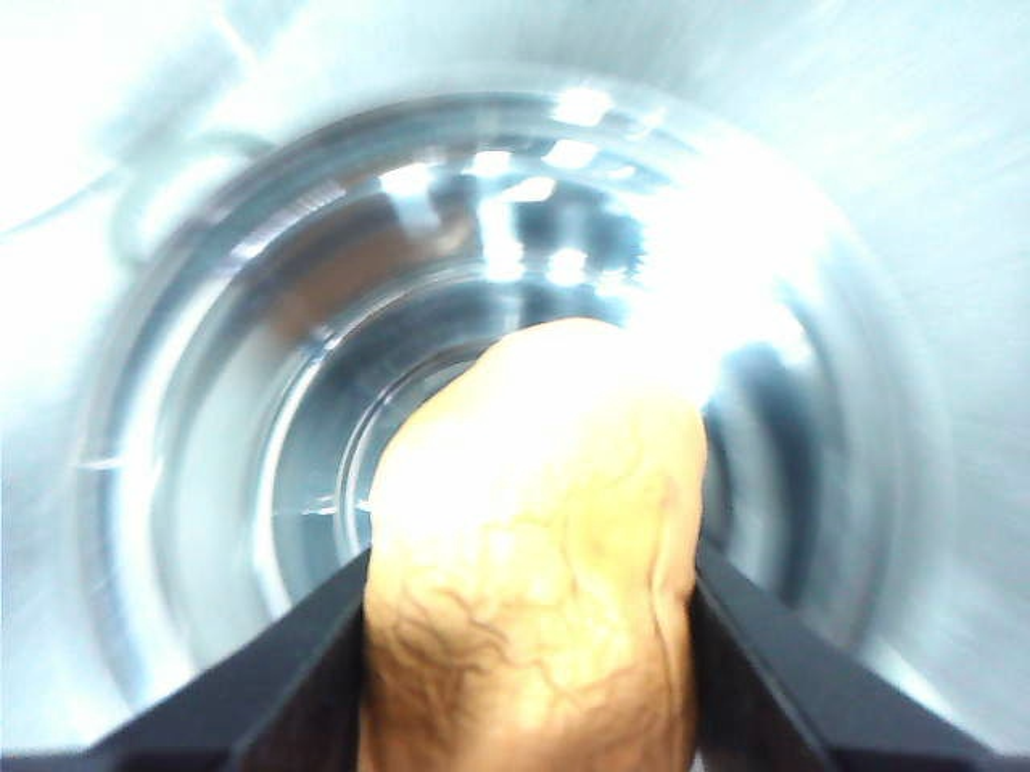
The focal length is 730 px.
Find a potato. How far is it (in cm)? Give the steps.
Location: (538, 491)
Edges: (374, 542), (692, 553)
Span in the image = sqrt((692 - 374)^2 + (553 - 542)^2) = 318 px
Actual span: about 4.5 cm
Distance = focal length * actual span / span in the image = 730 * 4.5 / 318 = 10.3 cm
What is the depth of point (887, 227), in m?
0.367
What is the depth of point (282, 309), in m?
0.283
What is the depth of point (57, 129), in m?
0.395
